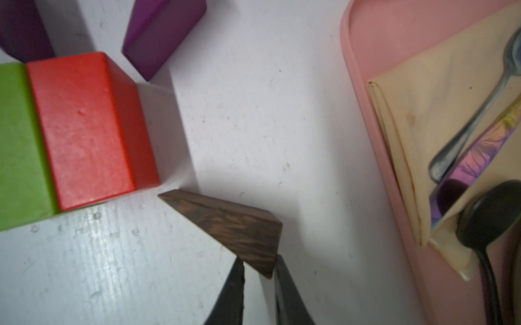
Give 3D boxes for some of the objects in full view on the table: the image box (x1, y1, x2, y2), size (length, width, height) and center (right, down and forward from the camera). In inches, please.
red block: [27, 53, 160, 211]; [2.3, 1.3, 1.1]; [-3.0, -0.5, 3.6] in

